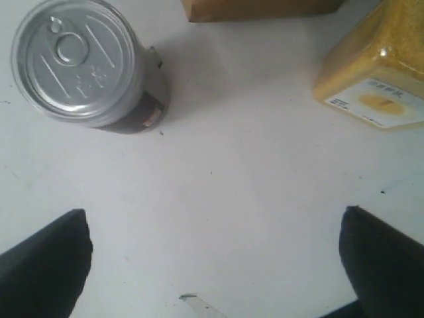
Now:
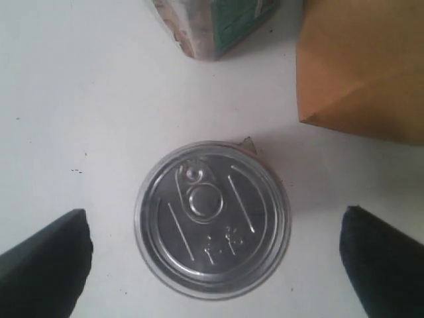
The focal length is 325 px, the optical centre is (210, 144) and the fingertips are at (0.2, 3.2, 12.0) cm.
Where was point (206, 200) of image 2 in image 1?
[71, 48]
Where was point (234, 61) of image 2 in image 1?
out of view
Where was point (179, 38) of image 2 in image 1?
out of view
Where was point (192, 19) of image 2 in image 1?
out of view
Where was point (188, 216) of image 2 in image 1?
[59, 63]
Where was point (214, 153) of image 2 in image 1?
[70, 6]
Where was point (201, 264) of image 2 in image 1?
[76, 99]
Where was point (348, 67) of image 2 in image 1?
out of view
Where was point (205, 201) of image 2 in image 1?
[70, 48]
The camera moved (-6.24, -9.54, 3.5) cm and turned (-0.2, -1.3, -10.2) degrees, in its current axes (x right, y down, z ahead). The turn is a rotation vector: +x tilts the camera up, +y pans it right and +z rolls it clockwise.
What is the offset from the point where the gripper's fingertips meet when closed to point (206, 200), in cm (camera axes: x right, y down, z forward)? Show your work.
Match in image 1: (71, 48)
Lens distortion: small
Corrected for the turn = (71, 48) rotated by (0.2, 1.3, 10.2) degrees = (99, 25)
Disparity in y = 25 - 200 = -175 px
Pixels from centre = 25 - 144 = -119 px
Depth = (focal length * move down - pixels from centre * move ahead) / disparity = (325 * (-9.54) - (-119) * 3.5) / (-175) = (-3100.5 - (-416.5)) / (-175) = -2684 / (-175) = 15.3 cm
Right of the camera = (x - centre x) * depth / focal length = (206 - 210) * 15.3 / 325 = -0.2 cm
Down from the camera = (y - centre y) * depth / focal length = (200 - 144) * 15.3 / 325 = 2.6 cm
Offset = (right, down, depth) - fingertips = (-0.2, 2.6, 15.3) - (0.2, 3.2, 12.0) = (-0.4, -0.6, 3.3) cm
Between the fingers? no
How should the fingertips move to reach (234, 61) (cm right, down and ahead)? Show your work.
Match in image 1: out of view, so can't triangulate
Estimated depth: about 28.2 cm
Right of the camera = (x - centre x) * depth / focal length = (234 - 210) * 28.2 / 325 = 2.1 cm
Down from the camera = (y - centre y) * depth / focal length = (61 - 144) * 28.2 / 325 = -7.2 cm
Offset = (right, down, depth) - fingertips = (2.1, -7.2, 28.2) - (0.2, 3.2, 12.0) = (1.9, -10.4, 16.2) cm
Between the fingers? no
